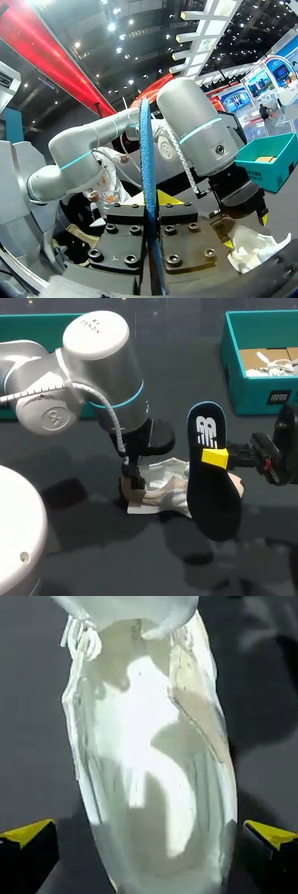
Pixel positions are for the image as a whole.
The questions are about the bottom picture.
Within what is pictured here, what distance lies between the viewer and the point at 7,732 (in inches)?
8.84

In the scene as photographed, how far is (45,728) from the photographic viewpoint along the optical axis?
0.730 feet

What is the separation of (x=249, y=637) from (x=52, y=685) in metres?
0.196

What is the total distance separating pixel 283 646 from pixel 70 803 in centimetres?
25.4

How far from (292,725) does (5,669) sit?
293 millimetres

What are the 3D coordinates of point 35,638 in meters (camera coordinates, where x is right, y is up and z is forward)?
(-0.120, 0.109, 0.234)

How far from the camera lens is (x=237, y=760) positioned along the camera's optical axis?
211 mm

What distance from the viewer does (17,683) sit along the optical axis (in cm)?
23.0

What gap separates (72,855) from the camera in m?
0.209

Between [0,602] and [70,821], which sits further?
[0,602]

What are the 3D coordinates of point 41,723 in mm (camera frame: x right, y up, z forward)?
(-100, 19, 223)

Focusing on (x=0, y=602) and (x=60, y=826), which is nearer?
(x=60, y=826)

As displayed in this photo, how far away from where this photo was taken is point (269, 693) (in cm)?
21.6

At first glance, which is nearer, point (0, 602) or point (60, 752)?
point (60, 752)

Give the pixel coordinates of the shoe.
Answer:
(147, 722)

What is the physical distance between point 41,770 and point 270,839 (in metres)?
0.197

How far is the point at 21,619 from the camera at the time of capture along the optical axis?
239 millimetres

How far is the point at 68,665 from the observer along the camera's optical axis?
0.228m
